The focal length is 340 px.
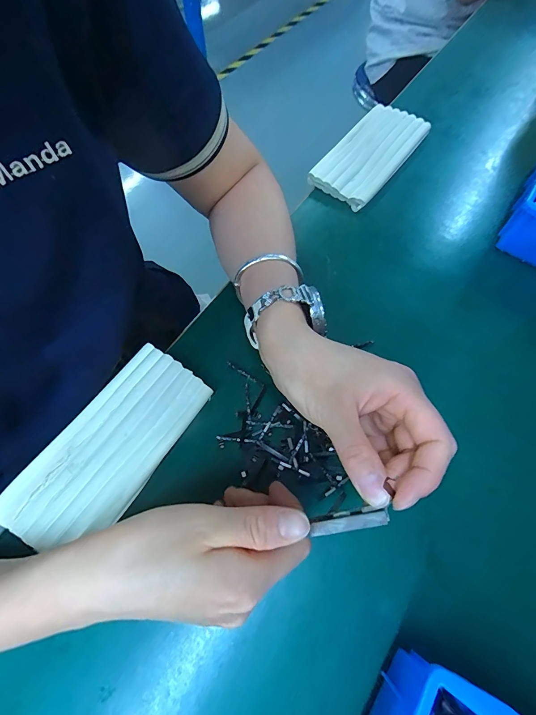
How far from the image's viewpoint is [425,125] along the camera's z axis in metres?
0.453

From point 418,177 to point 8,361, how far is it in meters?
0.473

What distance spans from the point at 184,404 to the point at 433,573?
232 millimetres

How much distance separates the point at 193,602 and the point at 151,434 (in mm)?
138

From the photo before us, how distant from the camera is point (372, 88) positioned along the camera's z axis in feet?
3.522

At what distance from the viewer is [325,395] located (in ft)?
0.644

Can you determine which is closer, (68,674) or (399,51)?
(68,674)

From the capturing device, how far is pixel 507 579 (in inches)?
9.98

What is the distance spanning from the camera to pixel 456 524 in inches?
10.72

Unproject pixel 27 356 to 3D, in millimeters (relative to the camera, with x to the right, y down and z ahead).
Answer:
(-164, -1, 233)

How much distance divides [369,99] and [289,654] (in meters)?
1.391

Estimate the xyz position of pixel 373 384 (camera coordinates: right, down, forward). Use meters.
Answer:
(0.061, 0.016, 0.197)

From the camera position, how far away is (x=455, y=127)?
19.31 inches

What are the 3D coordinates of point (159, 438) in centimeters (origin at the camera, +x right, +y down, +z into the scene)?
(-8.8, 6.6, 27.8)

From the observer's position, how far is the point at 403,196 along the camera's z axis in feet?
1.358

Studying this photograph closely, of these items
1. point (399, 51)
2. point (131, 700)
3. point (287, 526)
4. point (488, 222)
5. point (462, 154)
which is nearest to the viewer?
point (287, 526)

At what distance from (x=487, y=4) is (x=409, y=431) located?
1057 millimetres

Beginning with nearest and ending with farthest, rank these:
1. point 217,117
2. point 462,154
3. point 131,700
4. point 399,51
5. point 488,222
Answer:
point 131,700 < point 217,117 < point 488,222 < point 462,154 < point 399,51

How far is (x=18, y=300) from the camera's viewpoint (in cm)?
20.4

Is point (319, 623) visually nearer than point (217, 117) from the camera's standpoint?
Yes

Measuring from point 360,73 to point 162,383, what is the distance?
1.308 meters

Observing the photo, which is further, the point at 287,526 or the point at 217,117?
the point at 217,117

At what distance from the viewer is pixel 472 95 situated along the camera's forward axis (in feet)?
1.672
